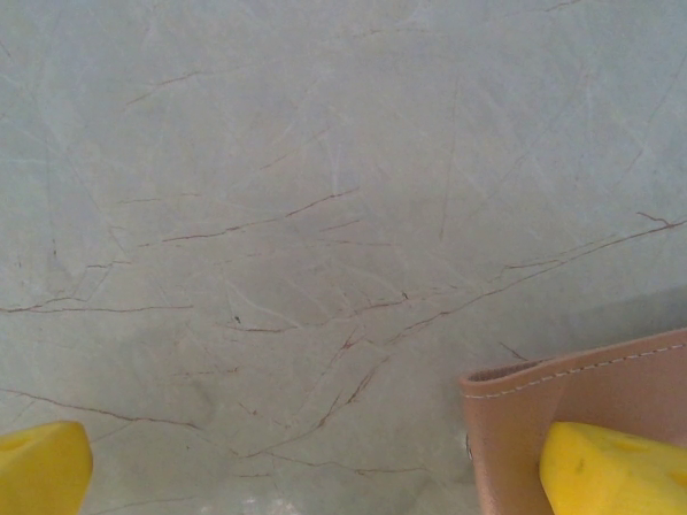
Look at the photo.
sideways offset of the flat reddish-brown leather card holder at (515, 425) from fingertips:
right by 0.041 m
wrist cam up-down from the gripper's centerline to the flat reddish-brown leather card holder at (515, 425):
up by 0.004 m
